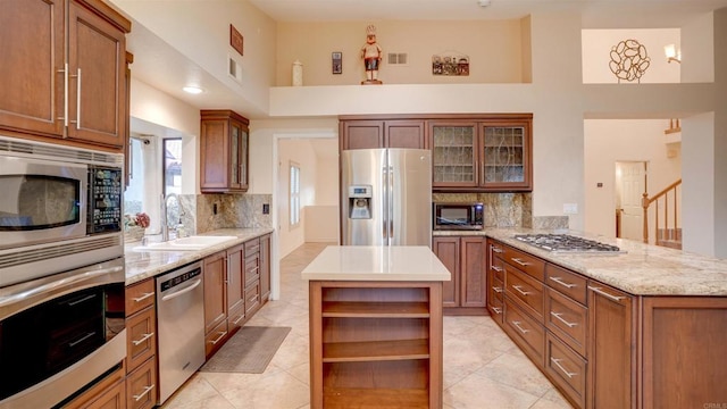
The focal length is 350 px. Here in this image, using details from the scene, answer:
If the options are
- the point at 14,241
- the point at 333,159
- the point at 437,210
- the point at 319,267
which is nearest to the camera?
the point at 14,241

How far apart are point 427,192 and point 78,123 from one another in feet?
9.58

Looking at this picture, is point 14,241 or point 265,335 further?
point 265,335

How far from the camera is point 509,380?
244 cm

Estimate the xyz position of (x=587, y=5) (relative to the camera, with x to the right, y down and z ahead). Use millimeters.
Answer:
(2387, -2121, 3703)

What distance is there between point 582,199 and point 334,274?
10.9 ft

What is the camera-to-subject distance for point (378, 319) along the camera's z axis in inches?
79.4

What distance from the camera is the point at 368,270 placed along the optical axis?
179 cm

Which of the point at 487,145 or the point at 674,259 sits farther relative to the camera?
the point at 487,145

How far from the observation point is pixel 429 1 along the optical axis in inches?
149

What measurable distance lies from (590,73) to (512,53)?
4.21 meters

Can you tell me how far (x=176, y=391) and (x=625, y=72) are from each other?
703 cm

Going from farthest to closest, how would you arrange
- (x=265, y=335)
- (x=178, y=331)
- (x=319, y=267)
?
(x=265, y=335), (x=178, y=331), (x=319, y=267)

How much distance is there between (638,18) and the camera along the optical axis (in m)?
4.00

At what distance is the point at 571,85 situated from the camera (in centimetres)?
384

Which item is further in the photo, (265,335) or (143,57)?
(265,335)

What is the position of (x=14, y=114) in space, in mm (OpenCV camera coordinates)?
(-1182, -306, 1178)

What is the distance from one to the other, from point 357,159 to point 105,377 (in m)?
2.67

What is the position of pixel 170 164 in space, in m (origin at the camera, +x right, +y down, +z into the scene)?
(-1.96, -0.41, 3.54)

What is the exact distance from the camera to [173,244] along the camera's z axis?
9.45 feet

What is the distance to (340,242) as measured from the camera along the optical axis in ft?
12.5

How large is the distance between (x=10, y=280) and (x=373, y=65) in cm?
367

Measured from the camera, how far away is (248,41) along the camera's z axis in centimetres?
343
